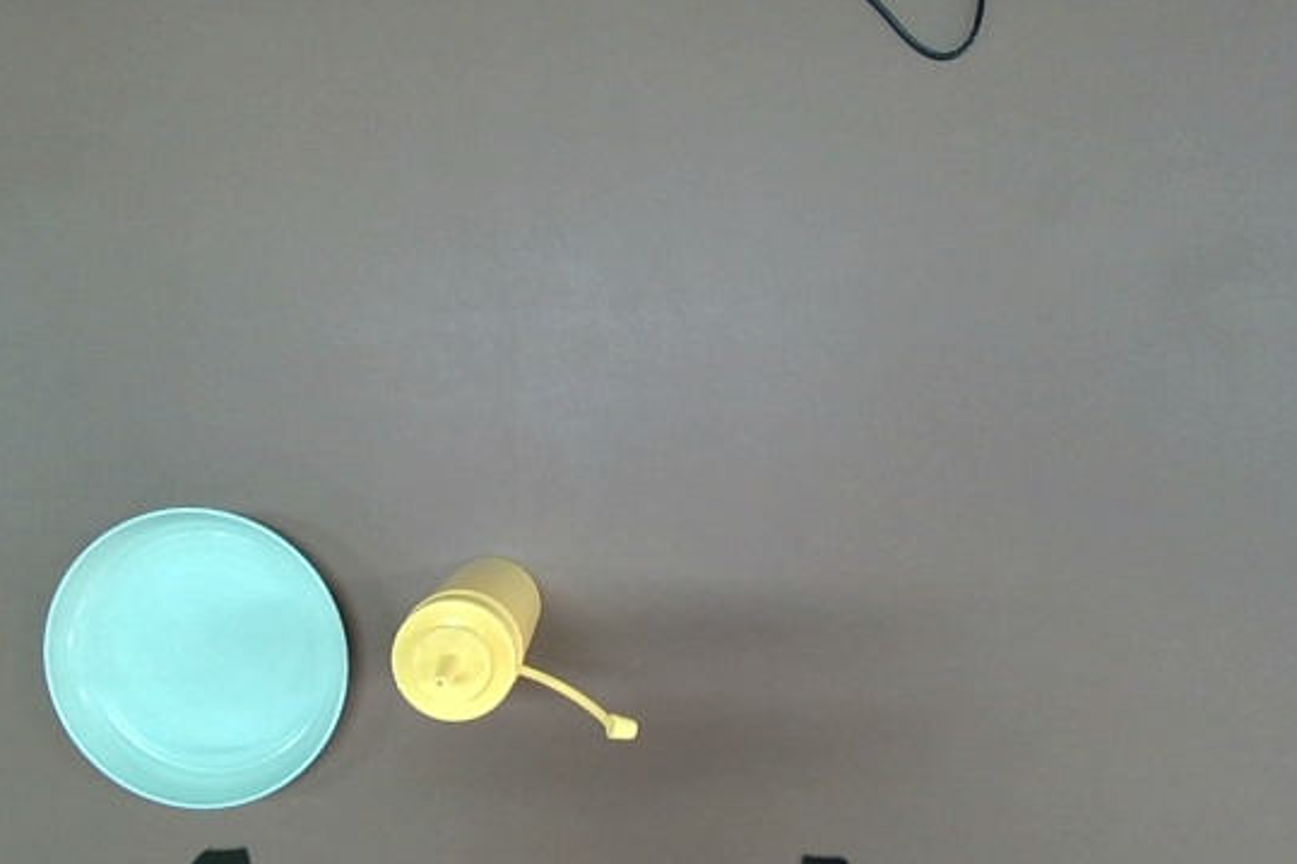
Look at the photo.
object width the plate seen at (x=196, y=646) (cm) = 19.7
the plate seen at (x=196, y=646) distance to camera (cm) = 61.6
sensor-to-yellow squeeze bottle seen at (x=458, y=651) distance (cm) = 44.7
